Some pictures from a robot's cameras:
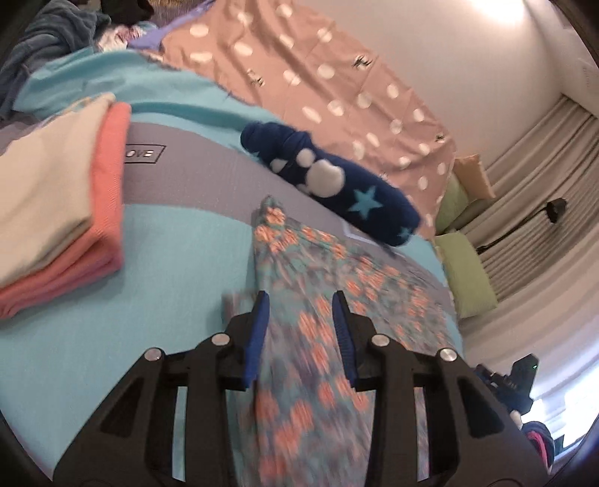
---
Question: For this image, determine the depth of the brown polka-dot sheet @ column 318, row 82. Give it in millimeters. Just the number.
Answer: 707

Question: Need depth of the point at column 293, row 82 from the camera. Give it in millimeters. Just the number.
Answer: 652

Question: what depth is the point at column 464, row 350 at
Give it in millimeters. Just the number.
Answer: 1037

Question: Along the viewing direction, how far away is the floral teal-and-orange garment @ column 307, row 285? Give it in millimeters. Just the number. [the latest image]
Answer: 203

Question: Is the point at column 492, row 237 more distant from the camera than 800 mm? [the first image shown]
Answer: Yes

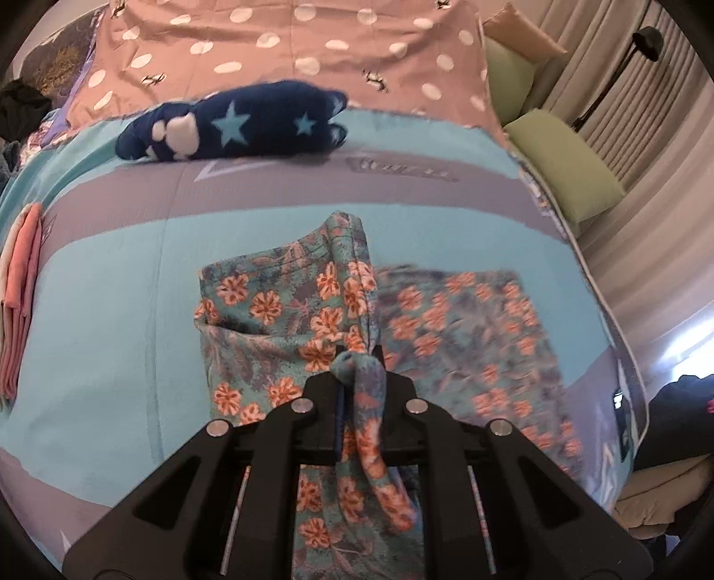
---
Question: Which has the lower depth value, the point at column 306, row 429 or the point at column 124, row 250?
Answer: point at column 306, row 429

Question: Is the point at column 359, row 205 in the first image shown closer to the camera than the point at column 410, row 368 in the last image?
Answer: No

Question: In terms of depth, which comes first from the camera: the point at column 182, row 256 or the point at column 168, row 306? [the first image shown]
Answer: point at column 168, row 306

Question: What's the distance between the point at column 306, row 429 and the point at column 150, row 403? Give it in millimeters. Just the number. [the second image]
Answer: 149

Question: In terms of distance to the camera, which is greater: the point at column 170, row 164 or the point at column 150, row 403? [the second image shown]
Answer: point at column 170, row 164

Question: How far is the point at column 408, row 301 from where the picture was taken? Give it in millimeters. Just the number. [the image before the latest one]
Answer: 304

